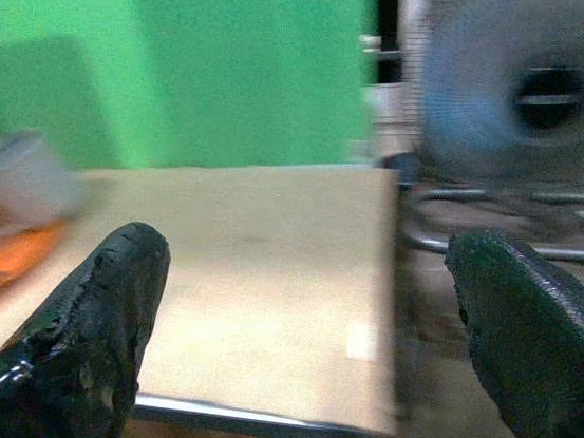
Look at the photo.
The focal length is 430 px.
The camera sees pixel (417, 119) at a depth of 0.80m.
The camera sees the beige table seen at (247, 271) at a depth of 0.35m.
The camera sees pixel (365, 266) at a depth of 0.34m.
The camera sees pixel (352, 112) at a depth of 0.48m.
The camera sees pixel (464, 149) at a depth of 0.82m.
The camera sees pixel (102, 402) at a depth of 0.07m.
